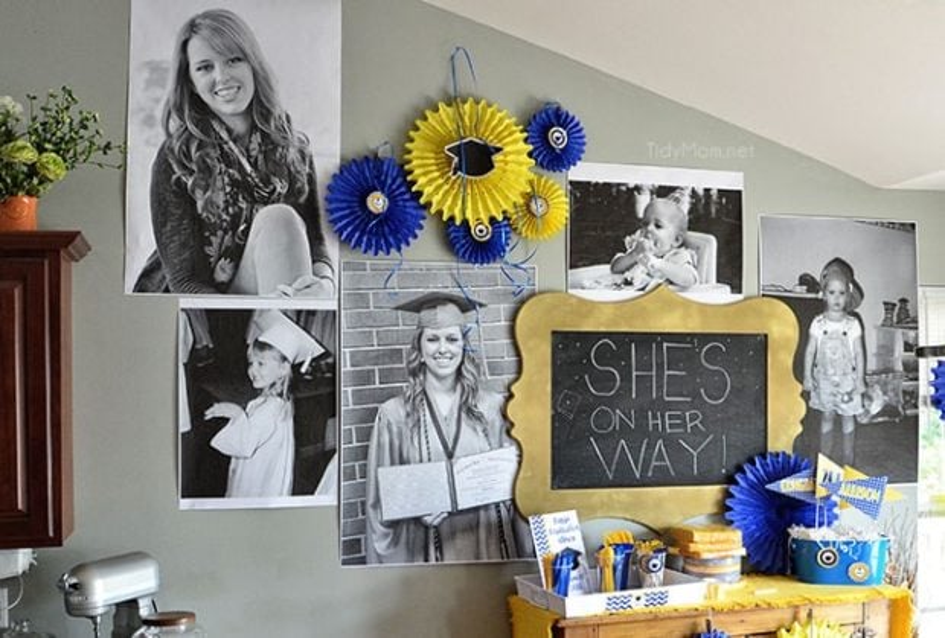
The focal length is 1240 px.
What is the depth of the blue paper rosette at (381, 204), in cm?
367.6
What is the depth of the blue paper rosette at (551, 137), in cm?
386.7
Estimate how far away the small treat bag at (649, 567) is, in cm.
368.6
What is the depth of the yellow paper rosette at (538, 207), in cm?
384.6
